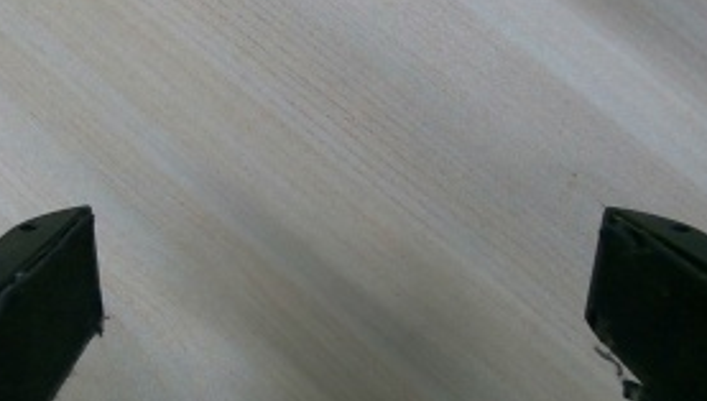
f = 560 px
**Please tell me whether the surface at (11, 295) or the surface at (3, 88) is farther from the camera.**
The surface at (3, 88).

**Estimate the distance from the camera to the surface at (358, 98).**
14.1 cm.

**From the camera, how far is the surface at (585, 381)?**
13.9 cm.

**Report the depth value at the surface at (98, 157).**
13.6 cm.

